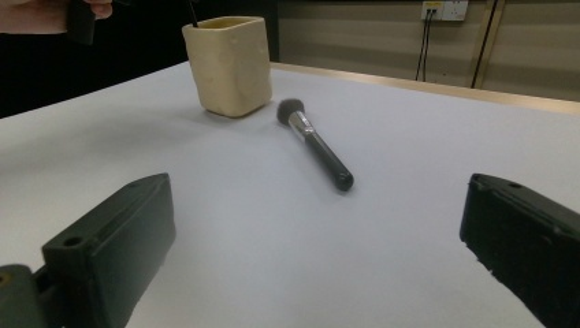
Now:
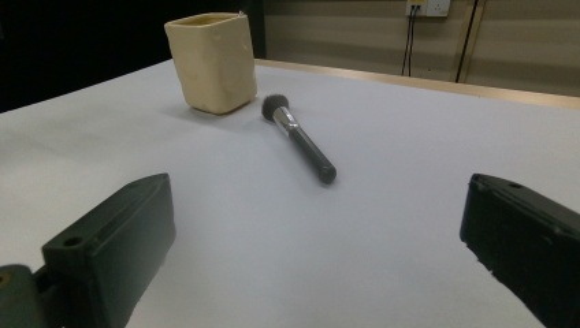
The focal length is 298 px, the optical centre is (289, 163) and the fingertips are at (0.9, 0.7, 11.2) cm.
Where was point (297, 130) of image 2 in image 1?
[313, 135]
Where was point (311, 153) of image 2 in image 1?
[327, 159]
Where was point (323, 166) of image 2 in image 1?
[340, 172]
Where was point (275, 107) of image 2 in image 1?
[291, 111]
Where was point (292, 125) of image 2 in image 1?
[308, 130]
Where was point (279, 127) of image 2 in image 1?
[295, 132]
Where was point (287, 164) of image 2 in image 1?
[303, 170]
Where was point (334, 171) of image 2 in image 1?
[351, 178]
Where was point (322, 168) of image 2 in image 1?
[339, 175]
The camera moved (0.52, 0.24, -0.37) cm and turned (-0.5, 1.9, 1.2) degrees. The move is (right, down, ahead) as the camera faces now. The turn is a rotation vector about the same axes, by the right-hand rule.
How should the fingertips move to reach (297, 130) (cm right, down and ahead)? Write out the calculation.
Match in image 1: (313, 135)
Lens distortion: small
Corrected for the turn = (313, 135) rotated by (0.5, -1.9, -1.2) degrees = (302, 132)
Disparity in x = 302 − 297 = 5 px, too small to triangulate
Estimated depth ≈ 30.0 cm
Right of the camera = (x − centre x) × depth / focal length = (297 − 289) × 30.0 / 298 = 0.8 cm
Down from the camera = (y − centre y) × depth / focal length = (130 − 163) × 30.0 / 298 = -3.3 cm
From the fingertips = (right, down, depth) − fingertips = (0.8, -3.3, 30.0) − (0.9, 0.7, 11.2) = (-0.1, -4.0, 18.8) cm
Between the fingers? no
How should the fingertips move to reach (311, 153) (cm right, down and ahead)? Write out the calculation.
Match in image 1: (327, 159)
Lens distortion: small
Corrected for the turn = (327, 159) rotated by (0.5, -1.9, -1.2) degrees = (317, 156)
Disparity in x = 317 − 311 = 6 px, too small to triangulate
Estimated depth ≈ 26.9 cm
Right of the camera = (x − centre x) × depth / focal length = (311 − 289) × 26.9 / 298 = 2.0 cm
Down from the camera = (y − centre y) × depth / focal length = (153 − 163) × 26.9 / 298 = -0.9 cm
From the fingertips = (right, down, depth) − fingertips = (2.0, -0.9, 26.9) − (0.9, 0.7, 11.2) = (1.1, -1.6, 15.7) cm
Between the fingers? no
